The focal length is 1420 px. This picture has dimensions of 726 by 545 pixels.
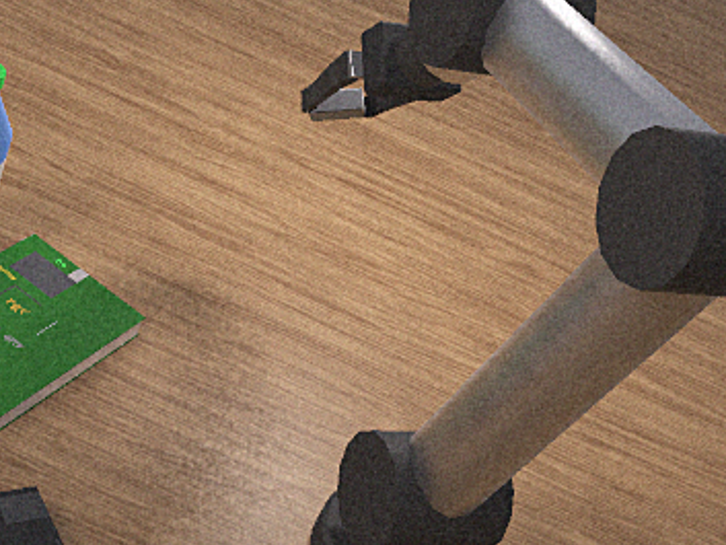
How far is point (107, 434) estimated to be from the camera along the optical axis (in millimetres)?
1227

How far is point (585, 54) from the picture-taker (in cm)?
99.7

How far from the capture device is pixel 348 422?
1.359 metres

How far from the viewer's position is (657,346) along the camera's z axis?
0.959m
